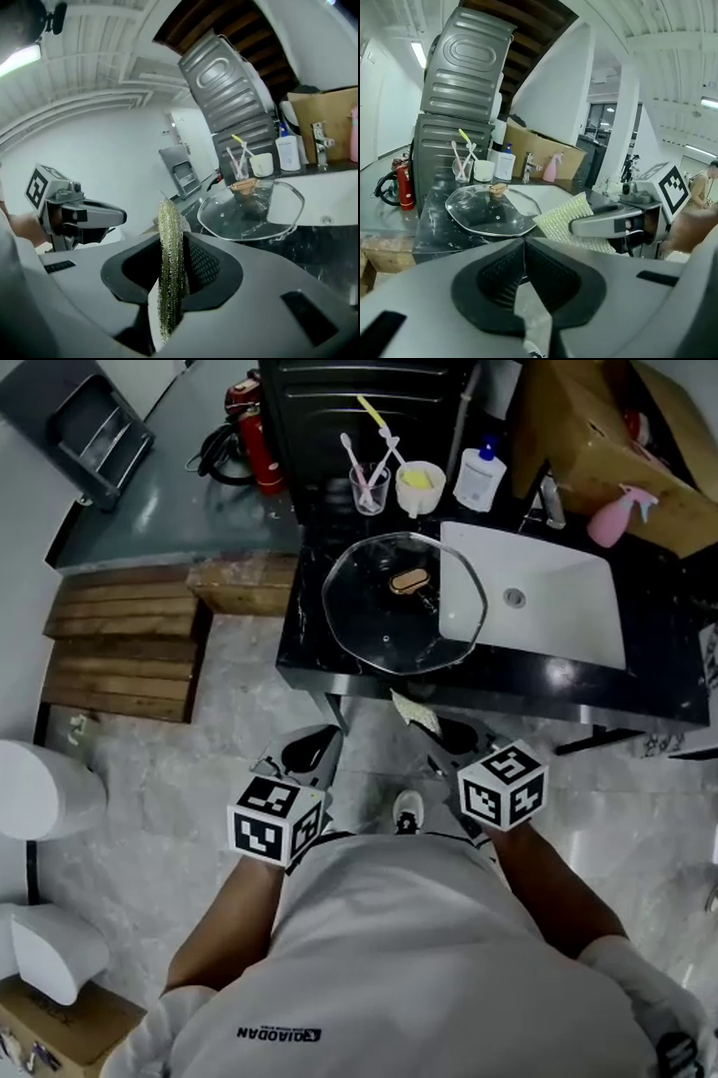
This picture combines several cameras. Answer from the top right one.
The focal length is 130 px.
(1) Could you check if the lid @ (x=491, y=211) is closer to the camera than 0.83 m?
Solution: yes
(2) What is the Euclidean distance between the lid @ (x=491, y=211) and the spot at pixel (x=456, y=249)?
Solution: 16.4 cm
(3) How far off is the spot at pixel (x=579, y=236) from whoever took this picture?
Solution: 17.7 cm
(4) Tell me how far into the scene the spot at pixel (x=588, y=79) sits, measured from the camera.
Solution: 115.1 cm
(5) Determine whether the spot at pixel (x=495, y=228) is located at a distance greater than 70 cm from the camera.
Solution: no
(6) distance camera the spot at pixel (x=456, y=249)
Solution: 19.9 cm
